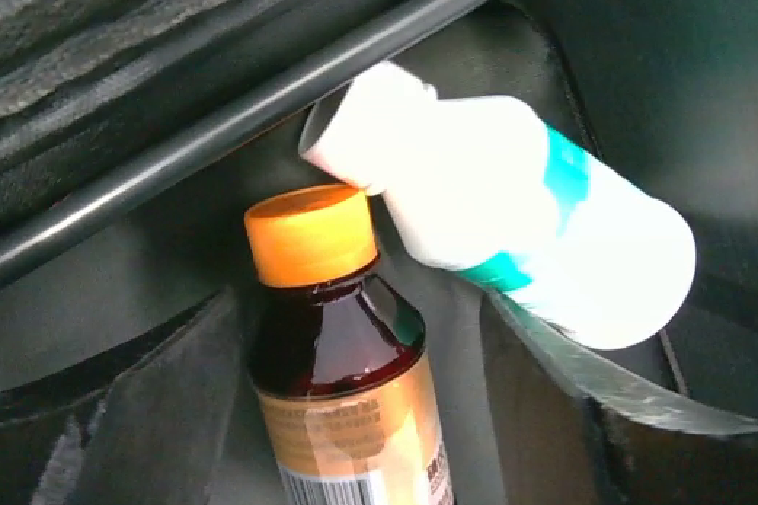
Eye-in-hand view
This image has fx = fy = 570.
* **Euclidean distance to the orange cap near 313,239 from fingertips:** 3.5 centimetres
